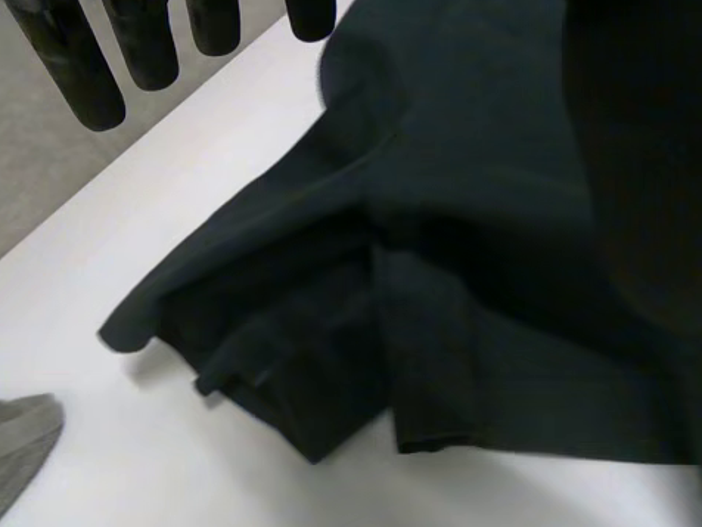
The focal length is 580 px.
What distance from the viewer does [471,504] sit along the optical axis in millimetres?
223

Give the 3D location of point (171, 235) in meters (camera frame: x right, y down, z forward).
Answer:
(-0.154, -0.024, 0.492)

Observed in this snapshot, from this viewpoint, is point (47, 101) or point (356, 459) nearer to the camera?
point (356, 459)

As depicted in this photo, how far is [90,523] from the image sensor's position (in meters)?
0.296

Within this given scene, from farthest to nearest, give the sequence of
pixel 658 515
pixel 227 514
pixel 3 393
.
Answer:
pixel 3 393 > pixel 227 514 > pixel 658 515

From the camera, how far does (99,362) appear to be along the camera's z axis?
0.398 metres

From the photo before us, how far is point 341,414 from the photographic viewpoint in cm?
26.2

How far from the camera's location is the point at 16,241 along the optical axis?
2.122 ft

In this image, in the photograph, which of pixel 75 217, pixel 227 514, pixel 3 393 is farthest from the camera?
pixel 75 217

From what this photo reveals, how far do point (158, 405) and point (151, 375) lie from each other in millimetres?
28

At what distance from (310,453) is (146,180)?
436mm

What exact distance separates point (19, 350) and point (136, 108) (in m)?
0.355

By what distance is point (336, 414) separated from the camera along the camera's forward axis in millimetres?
262

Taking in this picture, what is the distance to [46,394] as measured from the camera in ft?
1.232

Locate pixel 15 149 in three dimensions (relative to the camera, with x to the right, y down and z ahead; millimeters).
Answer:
(-371, -126, 621)

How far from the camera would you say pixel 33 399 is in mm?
375

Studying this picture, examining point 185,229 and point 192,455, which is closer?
point 192,455

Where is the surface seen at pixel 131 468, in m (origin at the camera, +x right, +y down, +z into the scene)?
(-0.119, 0.112, 0.311)

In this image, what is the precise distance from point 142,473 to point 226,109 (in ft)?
1.480

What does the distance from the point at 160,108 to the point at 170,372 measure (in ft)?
1.538

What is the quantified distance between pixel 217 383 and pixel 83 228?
0.364m

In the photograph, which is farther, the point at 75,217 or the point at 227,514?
the point at 75,217

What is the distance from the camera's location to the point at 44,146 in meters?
0.641
